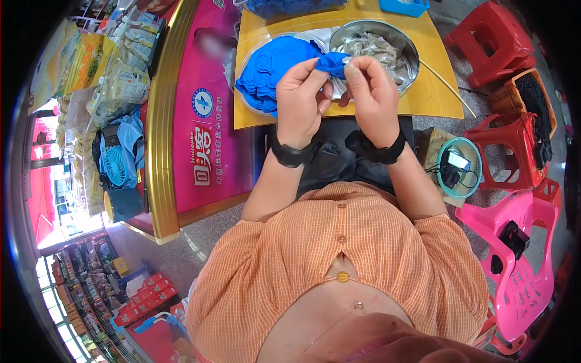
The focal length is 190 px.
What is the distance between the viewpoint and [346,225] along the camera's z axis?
0.829 ft

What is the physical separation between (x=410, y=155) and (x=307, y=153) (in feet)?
0.54

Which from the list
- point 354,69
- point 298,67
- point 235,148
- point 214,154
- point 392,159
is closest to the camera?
point 354,69

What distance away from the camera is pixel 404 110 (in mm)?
332

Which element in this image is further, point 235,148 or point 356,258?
point 235,148

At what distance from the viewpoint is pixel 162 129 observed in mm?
310

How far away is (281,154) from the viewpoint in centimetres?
26.6

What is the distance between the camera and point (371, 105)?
0.20 meters

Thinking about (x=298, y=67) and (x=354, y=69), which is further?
(x=298, y=67)

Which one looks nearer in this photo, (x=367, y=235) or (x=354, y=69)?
(x=354, y=69)

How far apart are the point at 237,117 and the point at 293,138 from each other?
0.28m

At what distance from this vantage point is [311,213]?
29.4 cm

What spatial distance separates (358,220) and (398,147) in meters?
0.12

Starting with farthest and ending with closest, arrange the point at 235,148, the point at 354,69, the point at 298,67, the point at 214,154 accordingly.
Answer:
the point at 235,148, the point at 214,154, the point at 298,67, the point at 354,69

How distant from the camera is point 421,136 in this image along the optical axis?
0.69m

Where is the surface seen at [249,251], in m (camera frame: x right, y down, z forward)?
(-0.066, 0.094, 0.255)

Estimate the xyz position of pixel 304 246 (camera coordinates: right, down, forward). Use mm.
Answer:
(13, 78, 233)

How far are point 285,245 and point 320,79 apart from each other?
0.23 meters

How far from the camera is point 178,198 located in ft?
1.27

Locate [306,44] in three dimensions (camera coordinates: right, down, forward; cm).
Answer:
(2.8, -34.0, 34.8)

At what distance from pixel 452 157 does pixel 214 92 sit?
0.92m

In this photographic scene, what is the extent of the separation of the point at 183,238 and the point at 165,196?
1.12 meters

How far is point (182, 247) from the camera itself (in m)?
1.22
